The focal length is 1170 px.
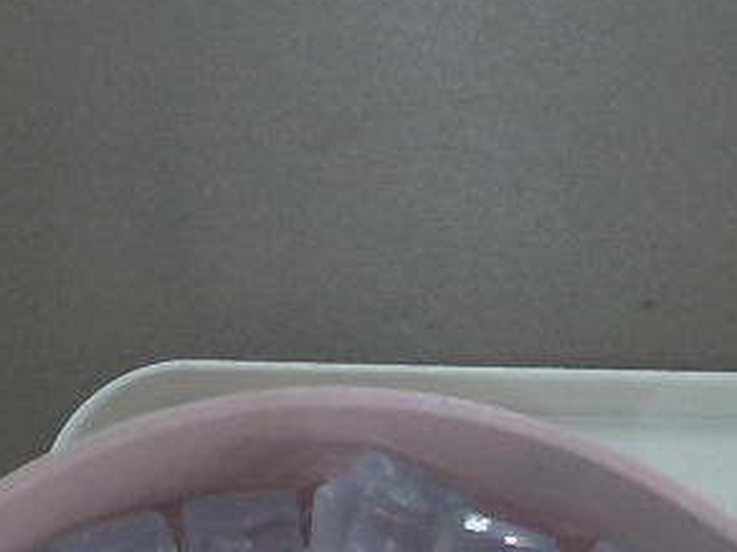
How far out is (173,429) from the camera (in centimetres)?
19.4

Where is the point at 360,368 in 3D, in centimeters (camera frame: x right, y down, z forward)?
(-0.2, 2.3, 29.4)

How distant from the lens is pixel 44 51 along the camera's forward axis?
32.7 cm

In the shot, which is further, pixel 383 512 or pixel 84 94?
pixel 84 94

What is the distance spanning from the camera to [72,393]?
0.29 meters

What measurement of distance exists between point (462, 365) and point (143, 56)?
0.409ft

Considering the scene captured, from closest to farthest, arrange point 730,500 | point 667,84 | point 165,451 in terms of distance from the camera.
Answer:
point 165,451
point 730,500
point 667,84

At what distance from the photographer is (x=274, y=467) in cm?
20.9

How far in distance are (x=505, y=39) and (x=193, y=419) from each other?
180 millimetres

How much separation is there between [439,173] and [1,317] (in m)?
0.12

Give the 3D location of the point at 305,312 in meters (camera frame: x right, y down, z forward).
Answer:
(-0.016, 0.010, 0.303)

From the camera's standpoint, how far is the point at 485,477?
0.20m

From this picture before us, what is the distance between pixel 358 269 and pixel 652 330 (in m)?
0.08

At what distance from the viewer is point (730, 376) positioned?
0.973ft

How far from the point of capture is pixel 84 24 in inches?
13.00

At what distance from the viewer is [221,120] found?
32.2cm

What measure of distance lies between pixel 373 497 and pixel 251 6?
178 mm

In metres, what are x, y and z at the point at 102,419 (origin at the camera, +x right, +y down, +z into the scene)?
(-0.064, 0.035, 0.277)

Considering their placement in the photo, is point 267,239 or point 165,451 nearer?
point 165,451

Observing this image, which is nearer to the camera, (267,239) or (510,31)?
(267,239)

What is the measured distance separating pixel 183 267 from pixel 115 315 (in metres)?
0.02

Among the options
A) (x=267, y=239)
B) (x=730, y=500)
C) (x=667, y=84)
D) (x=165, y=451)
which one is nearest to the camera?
(x=165, y=451)

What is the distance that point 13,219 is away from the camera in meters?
0.31
